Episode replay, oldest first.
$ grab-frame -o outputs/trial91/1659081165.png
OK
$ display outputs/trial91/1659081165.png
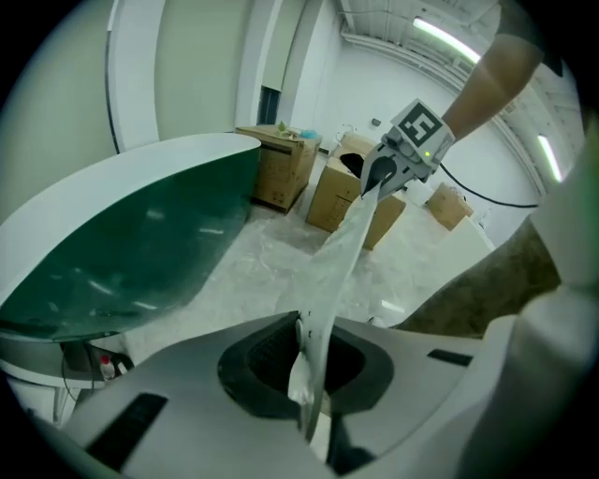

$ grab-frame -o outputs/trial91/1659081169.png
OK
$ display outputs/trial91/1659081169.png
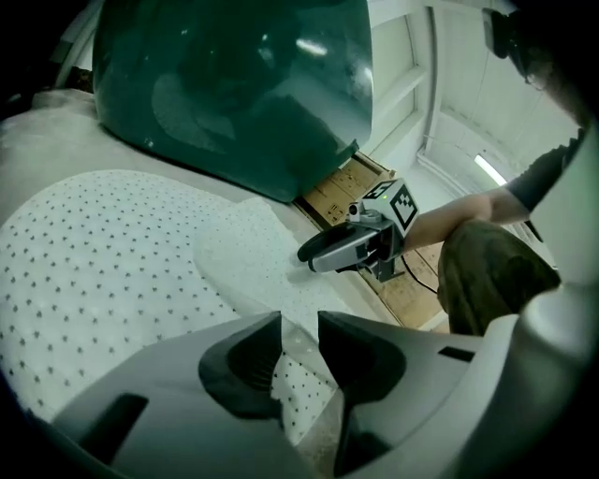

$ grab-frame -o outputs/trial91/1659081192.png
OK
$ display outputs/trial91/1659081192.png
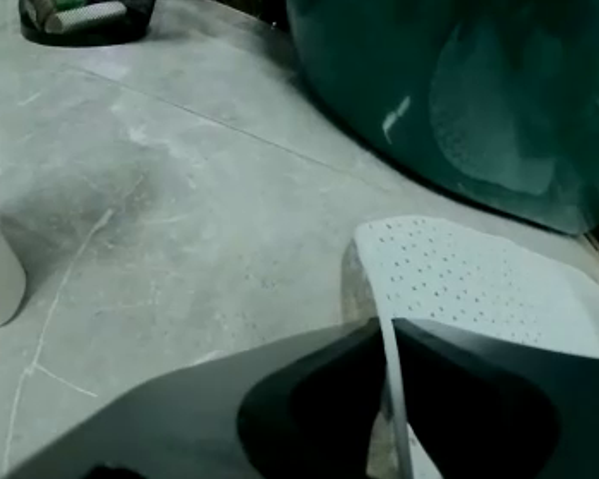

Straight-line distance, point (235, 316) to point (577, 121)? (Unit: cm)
39.6 centimeters
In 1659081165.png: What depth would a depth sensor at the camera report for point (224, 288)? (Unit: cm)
66.4 centimeters
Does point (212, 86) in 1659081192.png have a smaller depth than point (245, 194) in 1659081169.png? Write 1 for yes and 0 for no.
1
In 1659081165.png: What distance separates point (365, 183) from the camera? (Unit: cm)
26.1 centimeters
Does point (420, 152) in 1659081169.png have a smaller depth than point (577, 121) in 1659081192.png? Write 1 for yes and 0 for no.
0
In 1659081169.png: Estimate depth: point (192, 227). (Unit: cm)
16.8 centimeters
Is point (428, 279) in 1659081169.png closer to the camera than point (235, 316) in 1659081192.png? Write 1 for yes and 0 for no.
0
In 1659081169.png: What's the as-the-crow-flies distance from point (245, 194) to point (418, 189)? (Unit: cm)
472.9 centimeters
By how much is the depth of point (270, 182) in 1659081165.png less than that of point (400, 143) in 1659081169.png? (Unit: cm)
122.7 centimeters
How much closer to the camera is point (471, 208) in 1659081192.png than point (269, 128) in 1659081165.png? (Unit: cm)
61.1 centimeters
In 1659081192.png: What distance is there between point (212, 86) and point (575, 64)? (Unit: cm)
40.5 centimeters
